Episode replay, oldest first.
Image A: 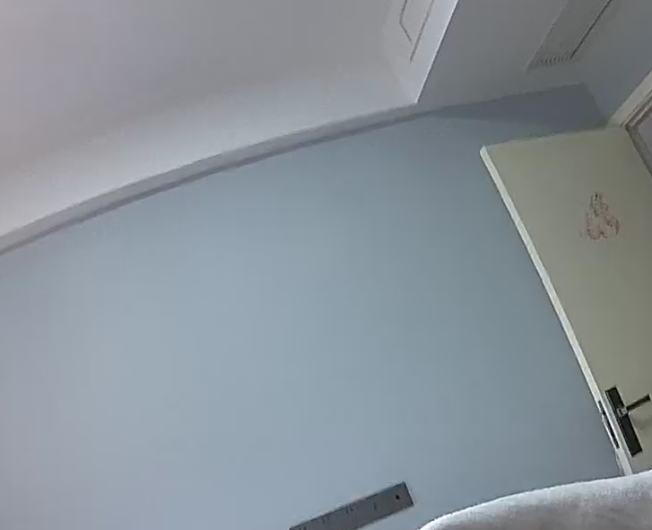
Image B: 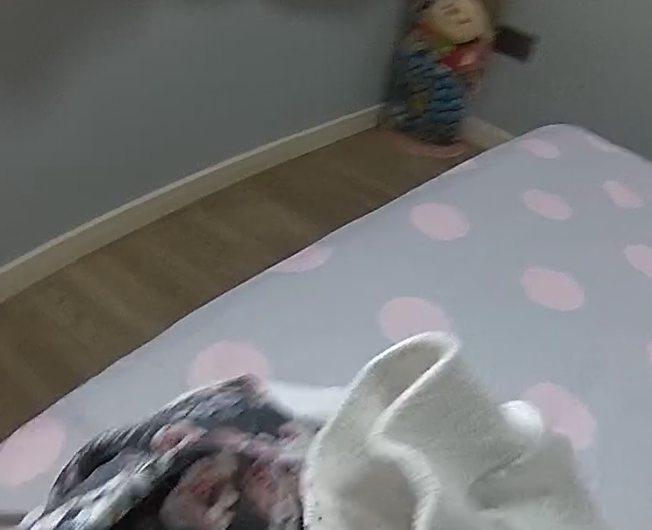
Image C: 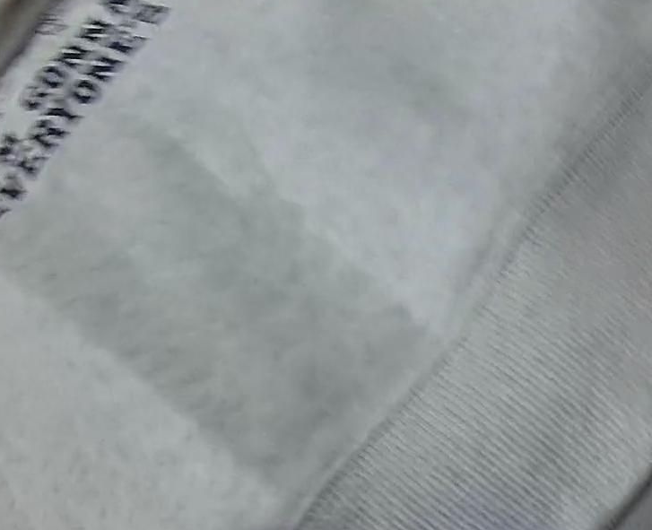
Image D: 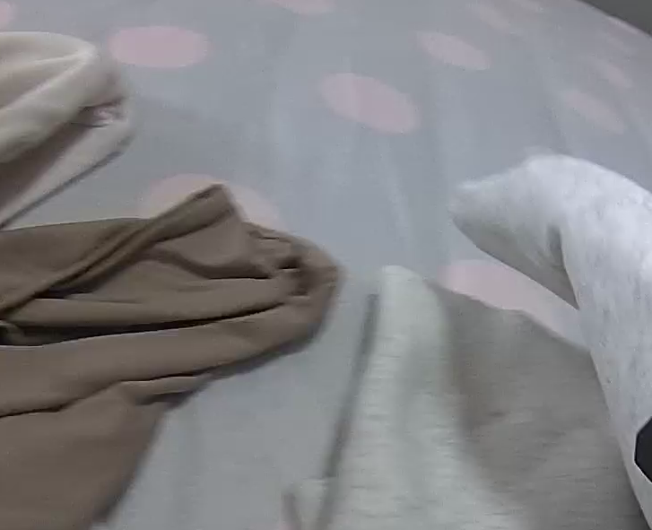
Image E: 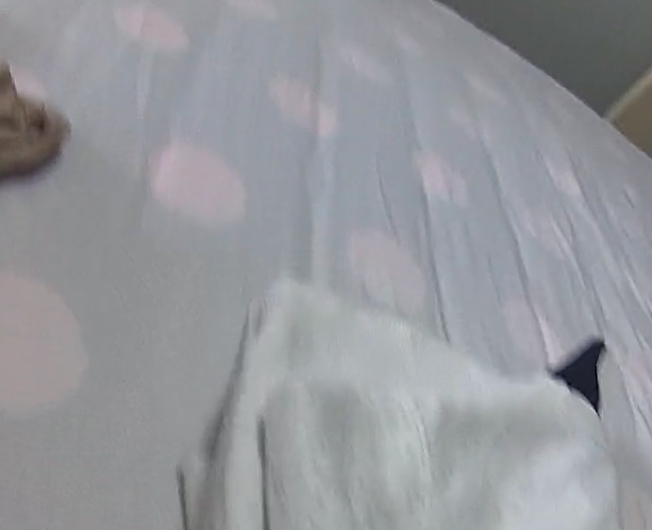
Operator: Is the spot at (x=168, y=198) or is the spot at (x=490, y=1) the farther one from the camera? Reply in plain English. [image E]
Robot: In terms of distance to the camera, between the spot at (x=168, y=198) and the spot at (x=490, y=1) the larger belongs to the spot at (x=490, y=1).
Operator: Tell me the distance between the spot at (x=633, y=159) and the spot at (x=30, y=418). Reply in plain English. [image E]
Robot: The 3D distance between the spot at (x=633, y=159) and the spot at (x=30, y=418) comes to 4.2 feet.
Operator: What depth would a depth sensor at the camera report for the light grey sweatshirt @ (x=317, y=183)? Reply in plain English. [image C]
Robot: The picture puts the light grey sweatshirt @ (x=317, y=183) at a depth of 0.6 feet.
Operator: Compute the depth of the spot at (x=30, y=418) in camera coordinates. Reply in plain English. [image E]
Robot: Measured from the camera, the spot at (x=30, y=418) is 0.9 feet away.
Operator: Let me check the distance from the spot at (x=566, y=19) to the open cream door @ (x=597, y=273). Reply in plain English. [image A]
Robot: A straight line from the spot at (x=566, y=19) to the open cream door @ (x=597, y=273) would be 3.6 feet long.
